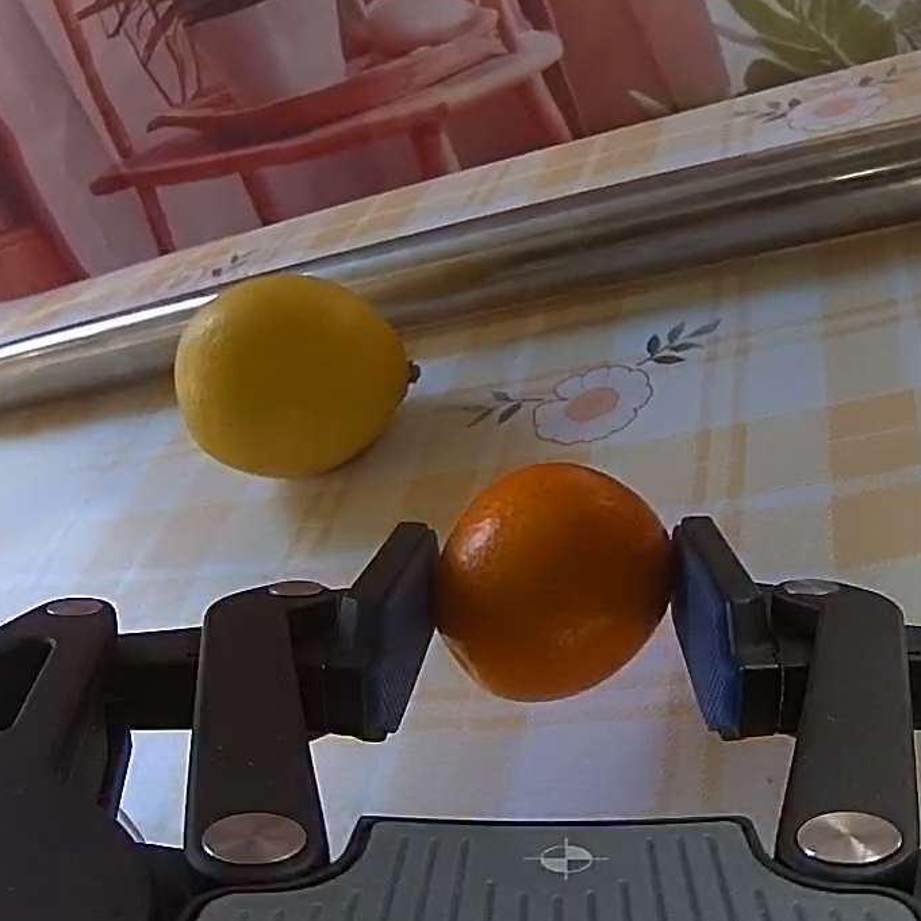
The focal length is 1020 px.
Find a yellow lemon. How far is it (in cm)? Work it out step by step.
Position in the image: (288, 371)
Opposite edges: (208, 454), (361, 301)
Size in pixels = √((361 − 208)² + (454 − 301)²) = 216 px
Actual size ≈ 5.8 cm
Depth = focal length × actual size / size in pixels = 1020 × 5.8 / 216 = 27.4 cm
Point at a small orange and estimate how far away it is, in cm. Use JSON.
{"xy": [559, 565], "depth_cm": 12.3}
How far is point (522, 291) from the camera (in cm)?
30.1
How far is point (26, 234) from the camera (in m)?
0.955
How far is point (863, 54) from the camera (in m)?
0.658
